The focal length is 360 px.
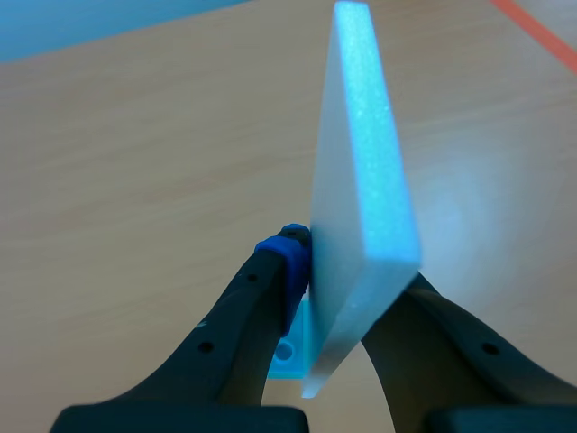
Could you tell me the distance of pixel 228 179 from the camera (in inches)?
10.87

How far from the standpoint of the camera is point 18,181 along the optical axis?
0.30 meters

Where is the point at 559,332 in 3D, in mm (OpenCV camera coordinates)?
(151, 61, 197)

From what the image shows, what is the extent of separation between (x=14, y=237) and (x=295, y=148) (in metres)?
0.23

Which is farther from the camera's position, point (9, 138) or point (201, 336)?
point (9, 138)

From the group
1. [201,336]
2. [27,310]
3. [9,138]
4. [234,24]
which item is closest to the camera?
[201,336]

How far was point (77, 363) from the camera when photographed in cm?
21.6

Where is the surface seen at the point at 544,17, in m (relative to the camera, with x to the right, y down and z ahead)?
(0.247, -0.201, 0.343)

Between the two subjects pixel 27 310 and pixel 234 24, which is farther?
pixel 234 24

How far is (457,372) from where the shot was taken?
0.07 m

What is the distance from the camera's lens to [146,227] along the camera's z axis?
0.856ft

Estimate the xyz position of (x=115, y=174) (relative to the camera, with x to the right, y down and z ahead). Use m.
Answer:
(-0.145, -0.040, 0.291)

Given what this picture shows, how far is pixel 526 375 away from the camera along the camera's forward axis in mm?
61

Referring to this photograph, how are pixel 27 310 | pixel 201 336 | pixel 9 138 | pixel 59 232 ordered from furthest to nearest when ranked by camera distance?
pixel 9 138, pixel 59 232, pixel 27 310, pixel 201 336

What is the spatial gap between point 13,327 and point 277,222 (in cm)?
18.8

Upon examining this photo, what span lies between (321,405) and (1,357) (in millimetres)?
203

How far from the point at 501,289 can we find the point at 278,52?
29.2cm

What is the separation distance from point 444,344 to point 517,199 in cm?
21.4

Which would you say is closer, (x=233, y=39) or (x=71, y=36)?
(x=233, y=39)

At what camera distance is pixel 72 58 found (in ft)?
1.28

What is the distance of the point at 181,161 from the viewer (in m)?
0.29

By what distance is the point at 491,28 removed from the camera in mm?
342

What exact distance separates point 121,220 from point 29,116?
0.18 metres
